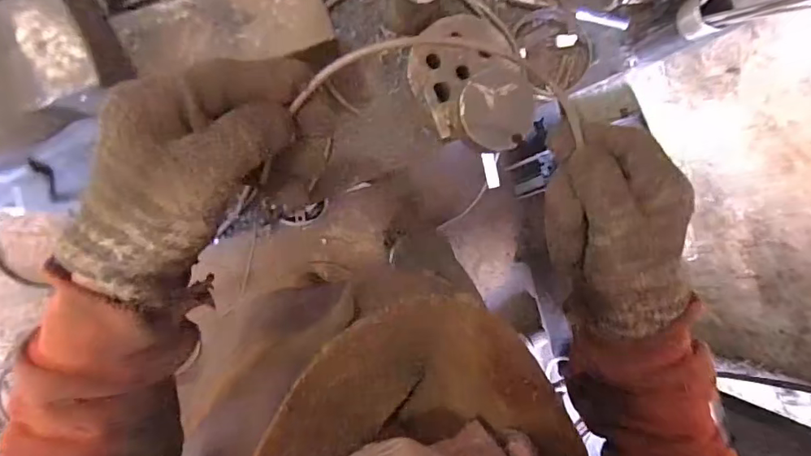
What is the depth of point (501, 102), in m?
0.43
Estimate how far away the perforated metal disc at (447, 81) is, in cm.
46.3
